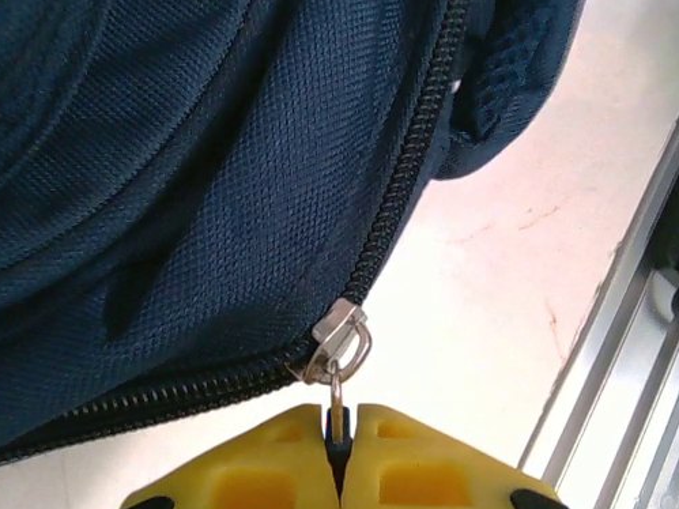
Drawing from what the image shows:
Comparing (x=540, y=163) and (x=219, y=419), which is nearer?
(x=219, y=419)

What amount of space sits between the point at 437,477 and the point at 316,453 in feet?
0.054

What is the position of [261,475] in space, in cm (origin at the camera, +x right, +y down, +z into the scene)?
(-1.0, 2.9, 7.2)

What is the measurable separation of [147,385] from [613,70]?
242 mm

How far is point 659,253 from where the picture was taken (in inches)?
9.43

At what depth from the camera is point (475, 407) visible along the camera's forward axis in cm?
20.3

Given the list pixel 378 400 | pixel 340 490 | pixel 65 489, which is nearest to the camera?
pixel 340 490

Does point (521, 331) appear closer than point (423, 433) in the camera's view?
No

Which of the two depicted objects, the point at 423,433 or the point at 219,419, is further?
the point at 219,419

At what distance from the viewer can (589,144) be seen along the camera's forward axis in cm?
23.3

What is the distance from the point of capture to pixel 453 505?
0.070 metres

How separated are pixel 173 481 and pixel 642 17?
28.4cm

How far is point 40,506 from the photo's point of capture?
0.149 m

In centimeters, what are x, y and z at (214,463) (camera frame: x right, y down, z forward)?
(-1.7, 2.8, 7.2)

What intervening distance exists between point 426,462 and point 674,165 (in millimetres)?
241

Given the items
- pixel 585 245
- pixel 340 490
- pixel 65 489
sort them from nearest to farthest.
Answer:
1. pixel 340 490
2. pixel 65 489
3. pixel 585 245

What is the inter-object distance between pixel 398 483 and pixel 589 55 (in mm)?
229

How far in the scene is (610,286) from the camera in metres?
0.232

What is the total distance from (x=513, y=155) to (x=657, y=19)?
11.7 centimetres

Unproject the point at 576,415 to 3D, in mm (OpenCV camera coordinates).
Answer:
(96, 66, 220)

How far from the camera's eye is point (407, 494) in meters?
0.073

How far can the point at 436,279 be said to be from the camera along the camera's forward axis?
0.201m

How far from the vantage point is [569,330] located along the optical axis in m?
0.222
